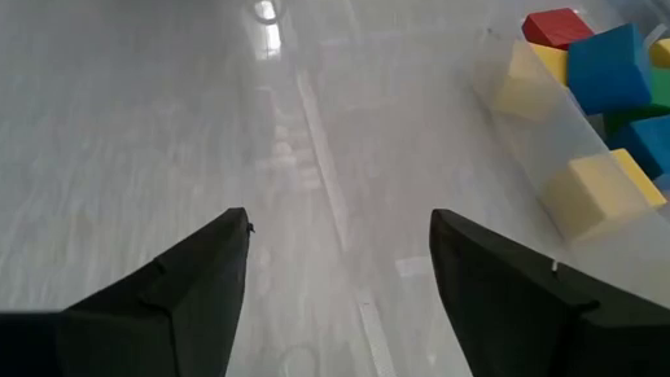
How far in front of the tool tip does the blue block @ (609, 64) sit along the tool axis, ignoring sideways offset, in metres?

0.117 metres

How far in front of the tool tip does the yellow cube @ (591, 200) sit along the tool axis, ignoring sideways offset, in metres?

0.070 metres

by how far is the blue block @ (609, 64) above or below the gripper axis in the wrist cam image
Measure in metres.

Up 0.028 metres

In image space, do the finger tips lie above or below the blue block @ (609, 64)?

Below

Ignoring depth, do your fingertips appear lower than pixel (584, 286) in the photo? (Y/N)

N

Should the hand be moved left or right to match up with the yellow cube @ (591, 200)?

Right

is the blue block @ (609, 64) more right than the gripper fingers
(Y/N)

Y

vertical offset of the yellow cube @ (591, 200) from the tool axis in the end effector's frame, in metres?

Down 0.025 metres

